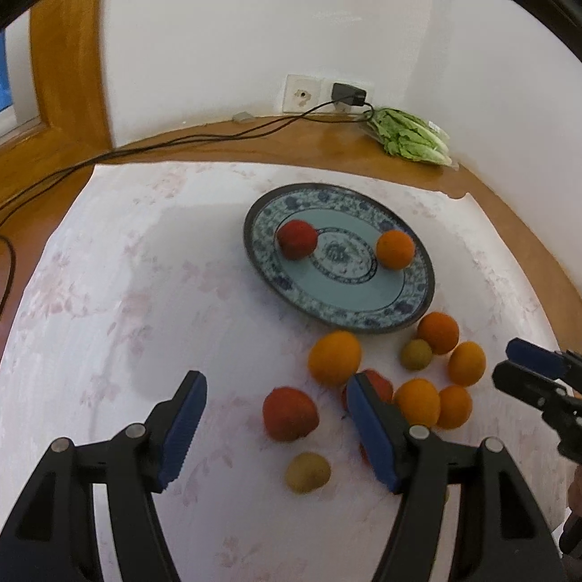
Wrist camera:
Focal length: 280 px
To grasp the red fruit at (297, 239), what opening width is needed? Approximately 0.031 metres
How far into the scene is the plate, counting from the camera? Approximately 0.216 metres
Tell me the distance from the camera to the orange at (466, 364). Approximately 0.169 metres
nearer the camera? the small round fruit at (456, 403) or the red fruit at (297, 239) The small round fruit
